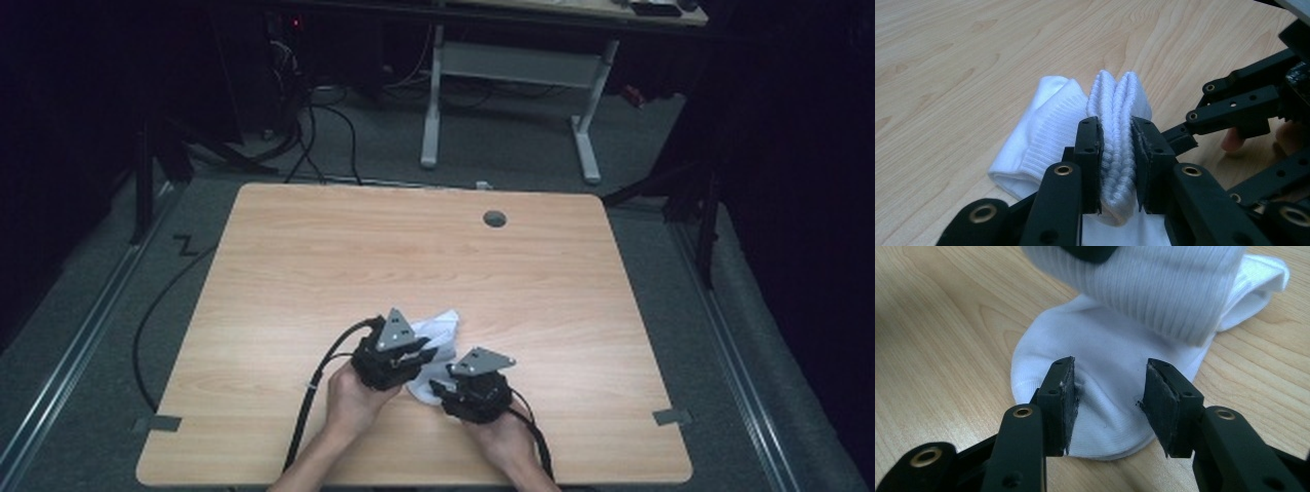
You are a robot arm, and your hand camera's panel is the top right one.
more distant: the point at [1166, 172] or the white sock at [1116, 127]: white sock at [1116, 127]
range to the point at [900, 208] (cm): 14.9
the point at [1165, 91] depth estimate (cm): 22.2
